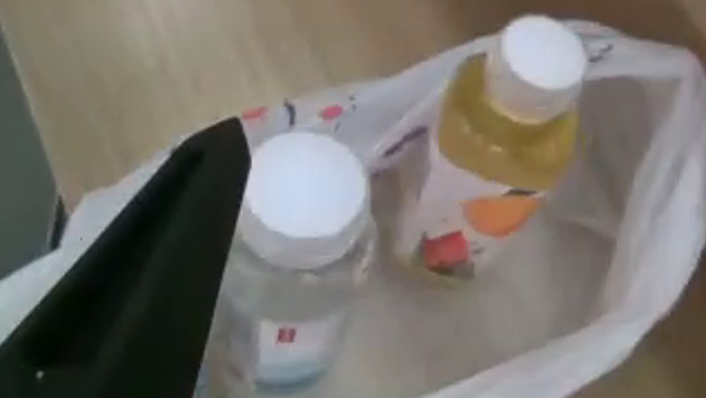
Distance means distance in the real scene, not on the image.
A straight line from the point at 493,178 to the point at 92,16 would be 0.281 m long.
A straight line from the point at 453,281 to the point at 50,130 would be 0.247 m long.
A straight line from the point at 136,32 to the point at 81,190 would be 0.112 m long.
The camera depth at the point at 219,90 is 0.467 m.
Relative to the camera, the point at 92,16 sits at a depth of 0.477 m.
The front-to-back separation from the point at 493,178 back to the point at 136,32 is 0.129 m.
